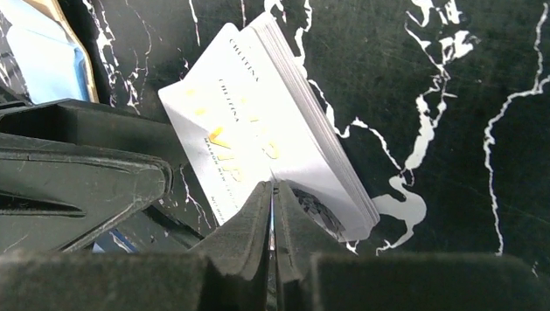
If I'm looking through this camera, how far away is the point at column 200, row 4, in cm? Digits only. 15.0
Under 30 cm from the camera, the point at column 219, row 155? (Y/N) Y
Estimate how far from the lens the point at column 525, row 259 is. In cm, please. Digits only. 11.3
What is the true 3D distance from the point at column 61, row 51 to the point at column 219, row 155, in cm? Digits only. 14.4
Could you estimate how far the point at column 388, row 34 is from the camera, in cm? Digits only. 10.8
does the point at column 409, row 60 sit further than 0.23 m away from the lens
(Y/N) N
